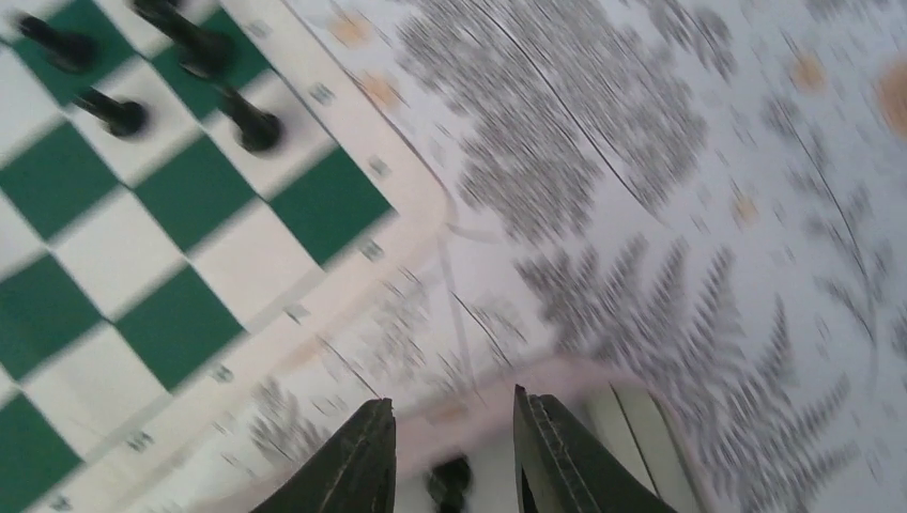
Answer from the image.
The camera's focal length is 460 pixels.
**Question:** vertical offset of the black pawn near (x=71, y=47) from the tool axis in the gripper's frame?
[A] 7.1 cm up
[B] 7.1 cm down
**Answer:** [A]

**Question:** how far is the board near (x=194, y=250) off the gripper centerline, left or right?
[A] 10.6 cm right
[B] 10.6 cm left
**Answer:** [B]

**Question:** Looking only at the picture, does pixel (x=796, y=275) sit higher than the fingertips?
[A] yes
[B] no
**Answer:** [A]

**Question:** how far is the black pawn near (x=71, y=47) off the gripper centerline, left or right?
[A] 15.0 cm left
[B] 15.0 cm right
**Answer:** [A]

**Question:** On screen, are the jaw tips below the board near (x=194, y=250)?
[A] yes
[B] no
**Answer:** [A]

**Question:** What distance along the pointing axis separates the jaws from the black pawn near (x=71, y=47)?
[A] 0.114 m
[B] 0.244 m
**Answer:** [A]

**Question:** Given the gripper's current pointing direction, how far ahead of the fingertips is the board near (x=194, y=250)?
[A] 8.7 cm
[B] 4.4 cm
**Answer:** [A]

